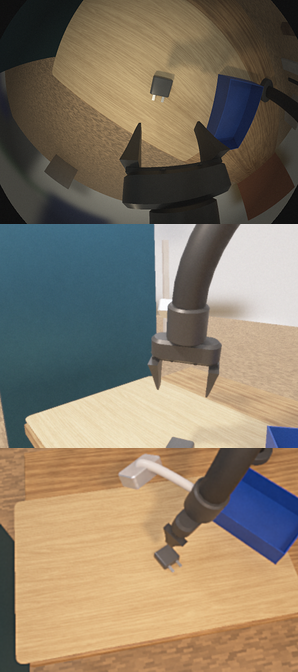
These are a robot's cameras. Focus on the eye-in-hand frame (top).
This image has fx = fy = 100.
the charger at x=160, y=87 z distance from camera: 21.9 cm
the bin at x=234, y=110 observed depth: 25.0 cm
3D dist the bin at x=234, y=110 to the charger at x=160, y=87: 25.5 cm
